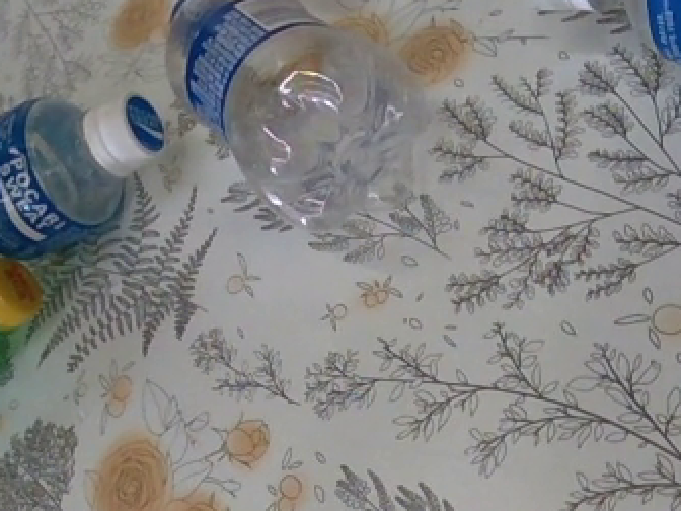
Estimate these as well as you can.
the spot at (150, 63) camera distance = 15.9 in
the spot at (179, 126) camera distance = 14.6 in
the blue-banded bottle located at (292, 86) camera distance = 9.7 in
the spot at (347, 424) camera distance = 10.4 in
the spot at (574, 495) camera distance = 8.7 in
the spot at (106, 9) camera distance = 17.5 in
